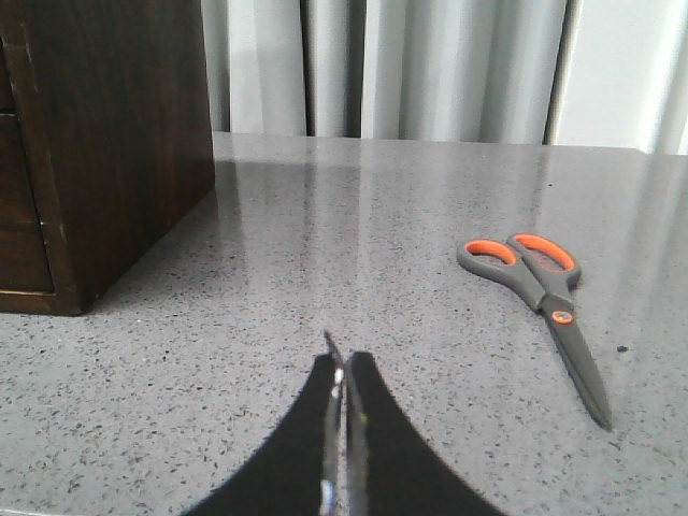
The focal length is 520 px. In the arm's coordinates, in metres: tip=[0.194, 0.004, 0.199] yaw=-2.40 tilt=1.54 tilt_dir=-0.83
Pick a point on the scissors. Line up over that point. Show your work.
Scissors: pixel (545, 294)
Spot straight below the gripper: below the picture
Offset right in the picture ≈ 0.120 m
Offset up in the picture ≈ 0.187 m
Picture right, in the arm's axes = (cos(yaw), sin(yaw)) = (cos(-2.40), sin(-2.40)) = (-0.737, -0.675)
Picture up, in the arm's axes = (-sin(yaw), cos(yaw)) = (0.675, -0.737)
Move = offset right × picture right + offset up × picture up = 0.120 × (-0.737, -0.675) + 0.187 × (0.675, -0.737) = (0.038, -0.219) m
New position = tip + move = (0.194, 0.004) + (0.038, -0.219) = (0.232, -0.215) m
Distance to move = √(0.038² + (-0.219)²) = 0.222 m
Already lined up (within 0.02 m)? 0.222 ≥ 0.02, so no
